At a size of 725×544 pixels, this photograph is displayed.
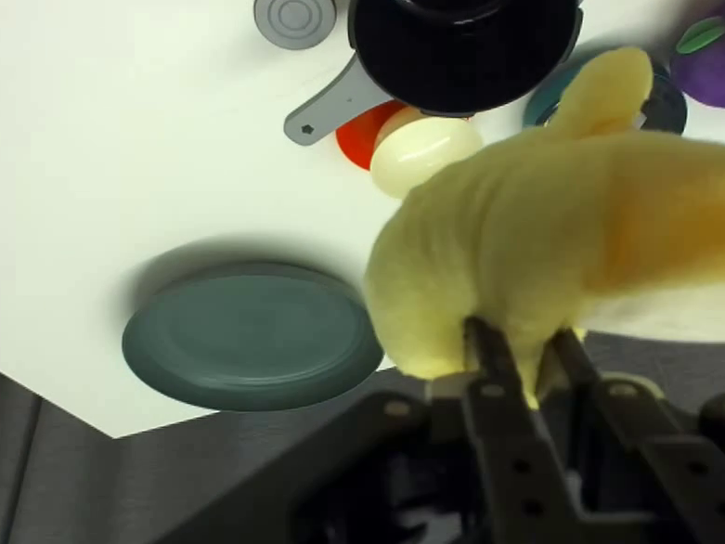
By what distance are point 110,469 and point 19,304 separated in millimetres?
1044

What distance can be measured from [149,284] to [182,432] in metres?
0.958

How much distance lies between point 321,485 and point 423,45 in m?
0.345

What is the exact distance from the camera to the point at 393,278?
0.569ft

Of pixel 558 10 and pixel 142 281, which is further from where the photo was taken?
pixel 142 281

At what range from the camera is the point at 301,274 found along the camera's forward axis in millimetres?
607

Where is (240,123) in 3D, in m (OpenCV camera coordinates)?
(-0.086, -0.106, 0.487)

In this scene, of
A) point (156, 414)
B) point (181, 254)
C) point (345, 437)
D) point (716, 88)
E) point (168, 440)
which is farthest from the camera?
point (168, 440)

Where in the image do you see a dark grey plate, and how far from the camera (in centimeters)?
(249, 339), 69.6 centimeters

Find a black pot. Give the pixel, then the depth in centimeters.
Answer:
(466, 27), 41.2 centimeters

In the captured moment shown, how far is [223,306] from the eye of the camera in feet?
2.149

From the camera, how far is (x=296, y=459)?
0.107 metres

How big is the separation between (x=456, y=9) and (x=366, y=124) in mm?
98

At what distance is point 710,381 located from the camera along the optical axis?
109.4 centimetres

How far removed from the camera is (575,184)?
15.4 cm

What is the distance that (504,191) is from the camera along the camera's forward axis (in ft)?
0.527

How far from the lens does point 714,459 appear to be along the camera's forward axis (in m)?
0.098

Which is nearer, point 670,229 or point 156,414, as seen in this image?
point 670,229

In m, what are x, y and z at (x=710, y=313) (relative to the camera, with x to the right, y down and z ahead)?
(0.077, 0.009, 0.147)
